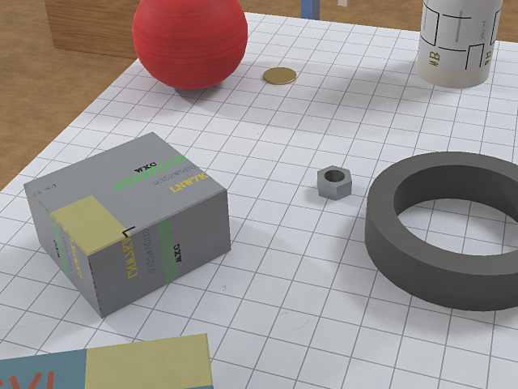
the spot at (199, 87) vs the box at (129, 220) nearer: The box at (129, 220).
the nut at (334, 182) observed depth: 41.7cm.
the coin at (279, 75) range from camera: 54.1cm.
depth at the spot at (471, 34): 49.6cm.
camera depth of the spot at (12, 113): 232.4cm.
the coin at (279, 75) ↔ the spot at (435, 232) distance: 20.0cm.
the spot at (143, 280) vs the spot at (447, 30) farther: The spot at (447, 30).
